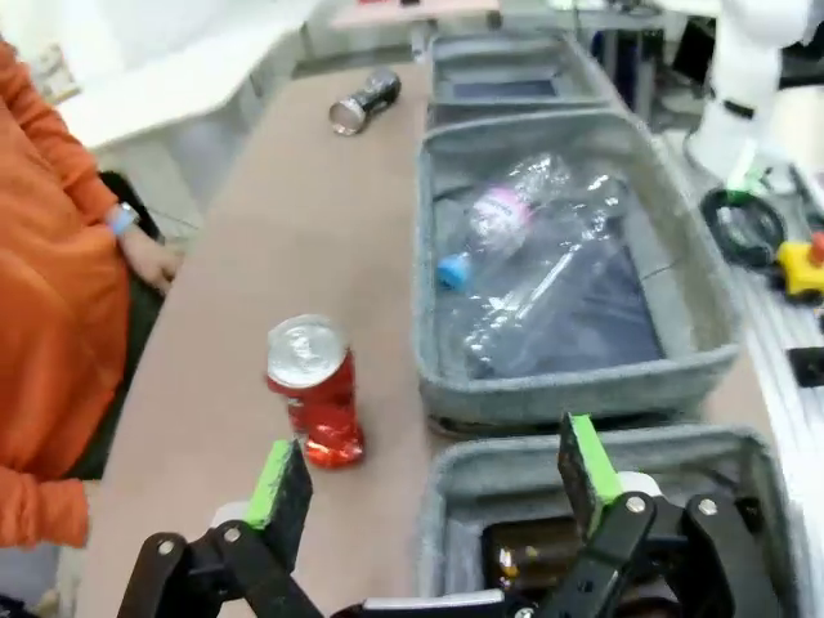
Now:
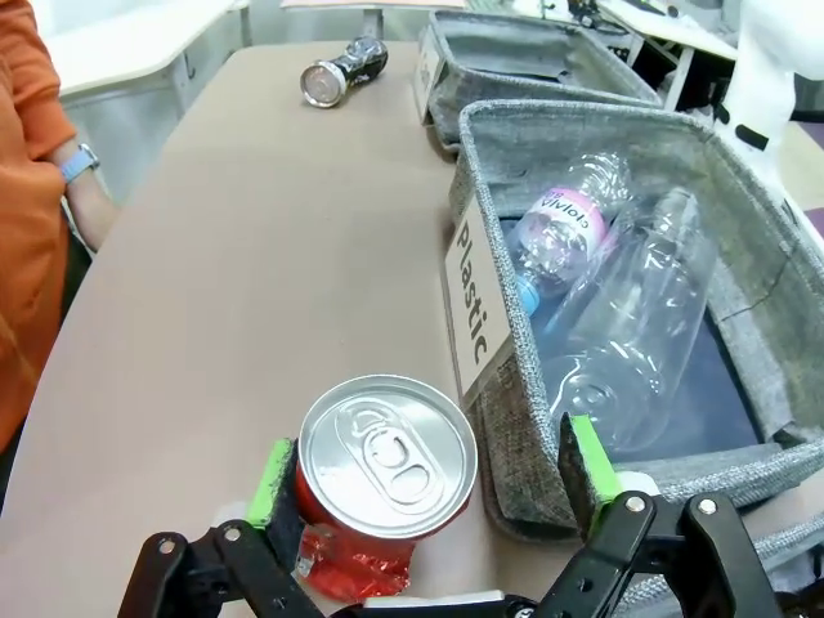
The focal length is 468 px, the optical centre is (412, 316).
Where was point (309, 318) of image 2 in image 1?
[325, 297]
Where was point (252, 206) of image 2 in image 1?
[292, 221]
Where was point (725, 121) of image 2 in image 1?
[713, 96]
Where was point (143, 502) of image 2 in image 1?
[210, 419]
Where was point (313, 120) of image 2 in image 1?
[338, 148]
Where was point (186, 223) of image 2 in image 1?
[245, 237]
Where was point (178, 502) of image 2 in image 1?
[232, 417]
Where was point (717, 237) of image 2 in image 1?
[648, 209]
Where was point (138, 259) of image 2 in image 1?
[212, 265]
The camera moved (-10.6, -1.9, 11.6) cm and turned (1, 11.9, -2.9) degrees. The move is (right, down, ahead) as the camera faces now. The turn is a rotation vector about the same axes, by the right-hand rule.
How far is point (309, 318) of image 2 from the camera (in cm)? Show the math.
Match in image 1: (325, 297)
Lens distortion: small
Without the rotation = (325, 297) rotated by (-1, -11.9, 2.9) degrees = (220, 297)
Shift in x = 220 - 309 = -89 px
Pixels from centre = 220 - 412 = -192 px
Depth = (focal length · move right - pixels from centre · move ahead) / shift = (468 · (-10.6) - (-192) · 11.6) / (-89) = (-4960.8 - (-2227.2)) / (-89) = -2733.6 / (-89) = 30.7 cm
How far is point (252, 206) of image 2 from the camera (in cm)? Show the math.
Match in image 1: (292, 221)
Lens distortion: too large to triangulate
Depth ≈ 38.0 cm
